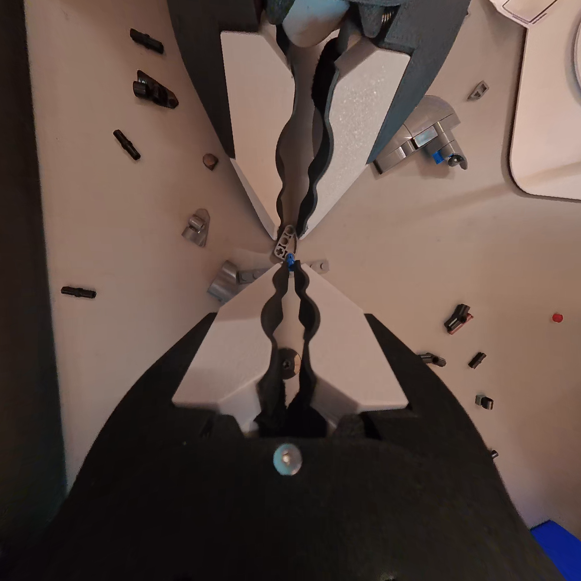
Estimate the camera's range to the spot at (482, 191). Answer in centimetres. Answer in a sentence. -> The distance between the lens and the spot at (482, 191) is 19.9 centimetres.
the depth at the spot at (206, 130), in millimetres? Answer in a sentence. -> The z-distance from the camera to the spot at (206, 130) is 155 millimetres.
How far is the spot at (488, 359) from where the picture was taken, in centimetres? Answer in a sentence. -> From the lens, the spot at (488, 359) is about 22.1 centimetres away.
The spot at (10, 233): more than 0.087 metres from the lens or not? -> Yes
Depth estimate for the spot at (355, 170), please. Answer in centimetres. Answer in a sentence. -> Looking through the camera, the spot at (355, 170) is about 12.1 centimetres away.
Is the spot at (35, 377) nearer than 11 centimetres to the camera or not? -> No
